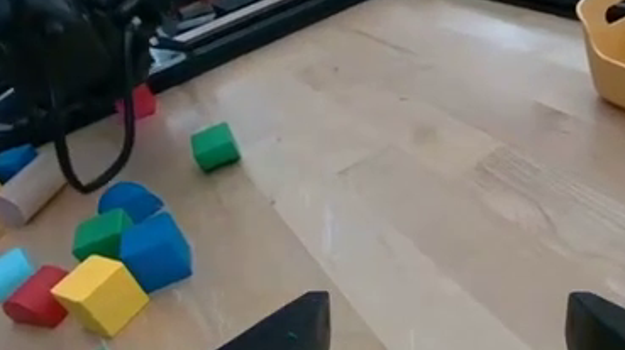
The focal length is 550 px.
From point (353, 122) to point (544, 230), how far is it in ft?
0.646

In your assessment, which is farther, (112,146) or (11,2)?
(112,146)

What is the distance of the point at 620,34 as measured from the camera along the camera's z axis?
0.345 meters

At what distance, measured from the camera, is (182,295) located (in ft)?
1.058

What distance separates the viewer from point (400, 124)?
403mm

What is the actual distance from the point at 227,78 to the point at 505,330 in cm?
44.1

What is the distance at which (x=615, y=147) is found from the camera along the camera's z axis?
0.980ft

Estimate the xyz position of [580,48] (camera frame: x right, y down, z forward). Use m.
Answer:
(0.207, -0.099, 0.409)

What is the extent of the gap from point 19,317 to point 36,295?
0.021 meters

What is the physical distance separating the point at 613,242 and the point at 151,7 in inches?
15.33

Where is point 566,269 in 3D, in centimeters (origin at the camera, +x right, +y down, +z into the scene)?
(11.8, 4.4, 24.0)

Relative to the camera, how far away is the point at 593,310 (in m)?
0.088

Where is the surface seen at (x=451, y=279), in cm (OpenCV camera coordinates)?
(6.8, 5.1, 26.0)

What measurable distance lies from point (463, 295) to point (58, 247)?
29.7 cm

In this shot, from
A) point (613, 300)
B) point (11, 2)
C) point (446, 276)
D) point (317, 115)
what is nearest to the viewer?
point (613, 300)

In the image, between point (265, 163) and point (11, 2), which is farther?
point (265, 163)

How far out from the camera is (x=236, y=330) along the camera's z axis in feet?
0.930

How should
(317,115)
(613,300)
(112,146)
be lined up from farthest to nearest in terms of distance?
1. (112,146)
2. (317,115)
3. (613,300)

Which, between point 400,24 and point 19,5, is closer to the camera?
point 19,5

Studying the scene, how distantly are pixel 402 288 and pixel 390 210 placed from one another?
66mm

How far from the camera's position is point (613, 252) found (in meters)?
0.237

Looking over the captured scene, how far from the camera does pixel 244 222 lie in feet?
1.190

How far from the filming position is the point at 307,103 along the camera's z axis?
482 millimetres
